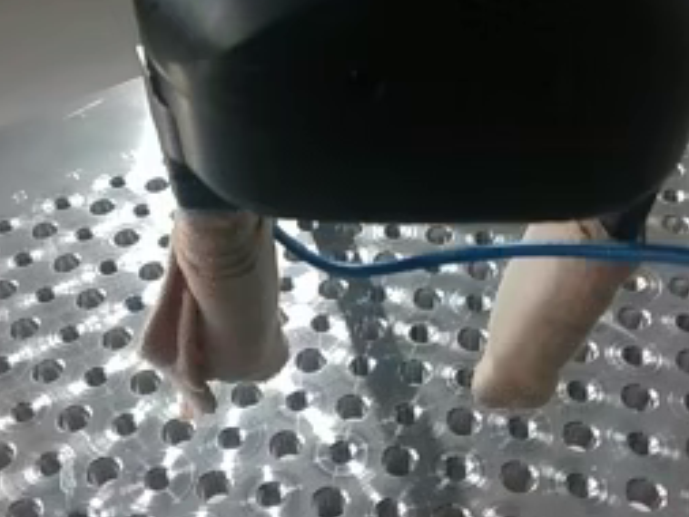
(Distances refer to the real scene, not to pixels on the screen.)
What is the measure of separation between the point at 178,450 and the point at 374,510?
0.169 ft

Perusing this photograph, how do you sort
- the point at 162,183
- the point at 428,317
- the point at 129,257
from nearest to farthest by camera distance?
the point at 428,317
the point at 129,257
the point at 162,183

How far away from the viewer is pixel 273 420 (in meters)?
0.208

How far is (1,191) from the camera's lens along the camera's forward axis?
0.288 m

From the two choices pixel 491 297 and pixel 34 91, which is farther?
pixel 34 91

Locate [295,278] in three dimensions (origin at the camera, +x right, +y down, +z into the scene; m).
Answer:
(-0.015, 0.006, 0.247)

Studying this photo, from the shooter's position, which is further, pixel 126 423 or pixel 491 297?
pixel 491 297

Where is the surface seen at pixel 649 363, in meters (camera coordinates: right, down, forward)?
(0.079, 0.027, 0.215)

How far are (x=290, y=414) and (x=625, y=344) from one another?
0.091 m

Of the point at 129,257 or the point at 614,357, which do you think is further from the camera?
the point at 129,257

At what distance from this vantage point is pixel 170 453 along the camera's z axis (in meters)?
0.202

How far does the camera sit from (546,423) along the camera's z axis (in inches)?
7.96

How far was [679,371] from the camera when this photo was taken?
0.212 meters

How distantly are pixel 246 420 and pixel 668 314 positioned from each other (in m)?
0.118

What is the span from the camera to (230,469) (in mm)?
198

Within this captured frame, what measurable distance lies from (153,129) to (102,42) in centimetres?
165.6

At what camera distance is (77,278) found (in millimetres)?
252

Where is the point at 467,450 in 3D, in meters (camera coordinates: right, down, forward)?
(0.030, 0.046, 0.198)

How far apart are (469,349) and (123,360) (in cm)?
9.5

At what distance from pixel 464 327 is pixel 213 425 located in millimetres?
73

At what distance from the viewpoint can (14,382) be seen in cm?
22.3

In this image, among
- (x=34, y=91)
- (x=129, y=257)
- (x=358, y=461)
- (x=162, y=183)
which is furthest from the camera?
(x=34, y=91)

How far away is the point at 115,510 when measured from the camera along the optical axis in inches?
7.53
